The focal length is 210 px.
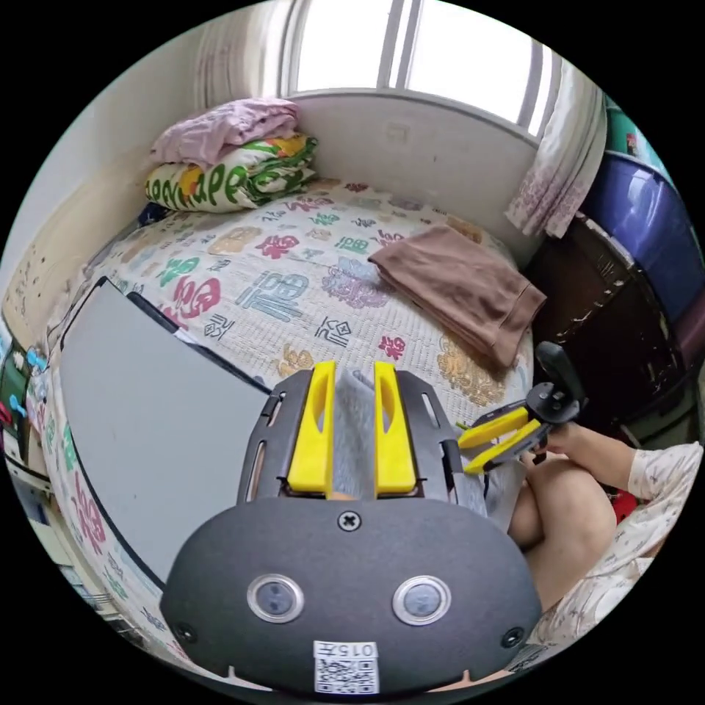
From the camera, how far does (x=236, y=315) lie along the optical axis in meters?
0.418

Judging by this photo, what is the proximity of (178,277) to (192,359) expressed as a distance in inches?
14.91

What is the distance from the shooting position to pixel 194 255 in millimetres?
537

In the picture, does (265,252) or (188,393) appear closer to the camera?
(188,393)

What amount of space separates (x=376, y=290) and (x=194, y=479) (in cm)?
53.8

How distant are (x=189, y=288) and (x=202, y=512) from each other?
556mm

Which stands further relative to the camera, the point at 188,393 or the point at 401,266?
the point at 401,266

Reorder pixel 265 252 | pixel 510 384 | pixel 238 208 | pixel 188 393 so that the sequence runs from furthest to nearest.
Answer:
pixel 238 208 > pixel 265 252 > pixel 510 384 > pixel 188 393

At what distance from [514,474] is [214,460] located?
52.9 centimetres

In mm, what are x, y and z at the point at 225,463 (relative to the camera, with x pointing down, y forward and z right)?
(158, 256, -201)

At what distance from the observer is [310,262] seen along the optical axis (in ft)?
1.731

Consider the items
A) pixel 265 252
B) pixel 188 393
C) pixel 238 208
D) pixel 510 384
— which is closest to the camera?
pixel 188 393

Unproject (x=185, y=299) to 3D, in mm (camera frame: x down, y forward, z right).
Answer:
(-164, 433, -465)

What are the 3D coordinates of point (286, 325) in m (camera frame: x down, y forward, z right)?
(-0.071, 0.415, -0.146)

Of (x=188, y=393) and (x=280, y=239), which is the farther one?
(x=280, y=239)

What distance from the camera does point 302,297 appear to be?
0.457 metres

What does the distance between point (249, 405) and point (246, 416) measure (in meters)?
0.019

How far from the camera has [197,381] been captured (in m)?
0.302

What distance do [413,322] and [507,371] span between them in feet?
0.832

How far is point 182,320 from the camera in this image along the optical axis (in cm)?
39.8

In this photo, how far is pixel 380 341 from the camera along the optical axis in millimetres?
416

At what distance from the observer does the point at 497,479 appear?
0.930 ft

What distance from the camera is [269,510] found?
0.048 meters
